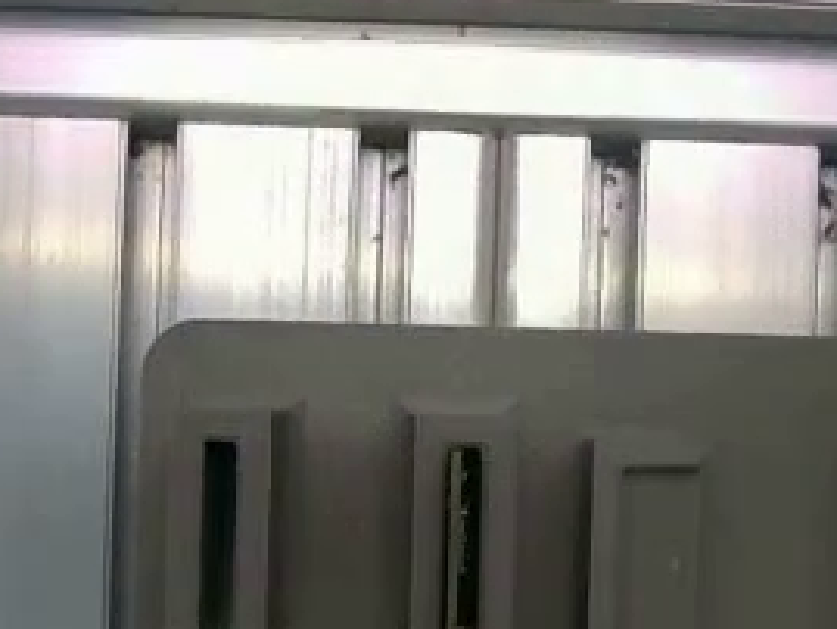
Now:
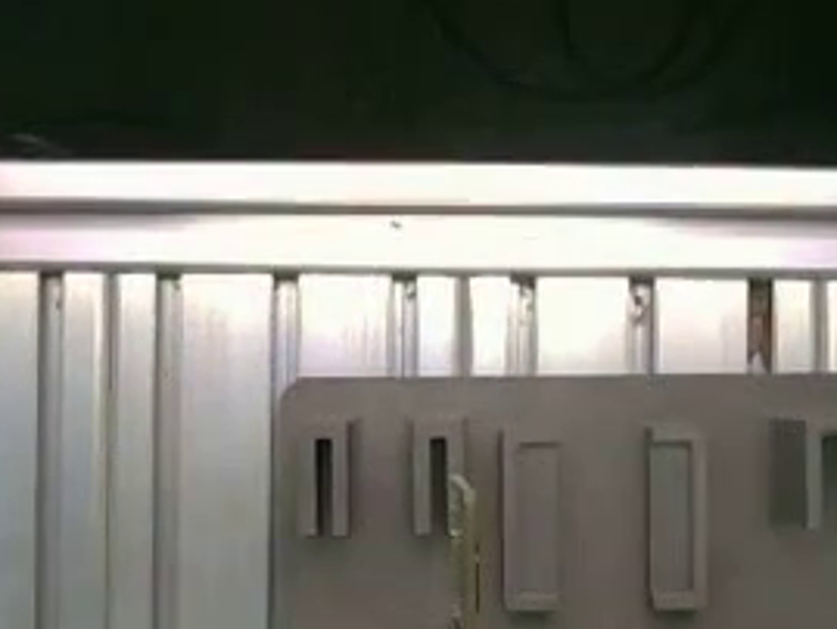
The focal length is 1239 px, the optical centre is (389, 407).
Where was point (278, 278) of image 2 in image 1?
[138, 129]
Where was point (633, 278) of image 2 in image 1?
[824, 149]
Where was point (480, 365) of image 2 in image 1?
[529, 310]
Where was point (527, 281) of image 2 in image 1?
[621, 150]
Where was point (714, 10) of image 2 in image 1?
out of view
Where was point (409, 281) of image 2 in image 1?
[394, 143]
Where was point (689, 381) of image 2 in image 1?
out of view
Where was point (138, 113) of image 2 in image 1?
hidden
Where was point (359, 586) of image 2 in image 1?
out of view
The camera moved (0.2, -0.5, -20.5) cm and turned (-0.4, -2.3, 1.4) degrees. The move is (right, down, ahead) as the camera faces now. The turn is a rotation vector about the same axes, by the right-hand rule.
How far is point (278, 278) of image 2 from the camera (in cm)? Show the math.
Same point in image 1: (138, 129)
Lens distortion: small
Corrected for the turn = (138, 129) rotated by (0.4, 2.3, -1.4) degrees = (182, 128)
Shift in y = 128 − 278 = -150 px
Pixels from centre = 128 − 407 = -279 px
Depth = (focal length × move down − pixels from centre × move ahead) ÷ shift = (1239 × (-0.5) − (-279) × (-20.5)) ÷ (-150) = (-619.5 − 5719.5) ÷ (-150) = -6339 ÷ (-150) = 42.3 cm
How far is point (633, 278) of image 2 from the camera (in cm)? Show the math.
Same point in image 1: (824, 149)
Lens distortion: small
Corrected for the turn = (824, 149) rotated by (0.4, 2.3, -1.4) degrees = (875, 125)
Shift in x = 875 − 633 = 242 px
Pixels from centre = 875 − 389 = 486 px
Depth = (focal length × move right − pixels from centre × move ahead) ÷ shift = (1239 × 0.2 − 486 × (-20.5)) ÷ 242 = (247.8 − (-9963)) ÷ 242 = 10210.8 ÷ 242 = 42.2 cm
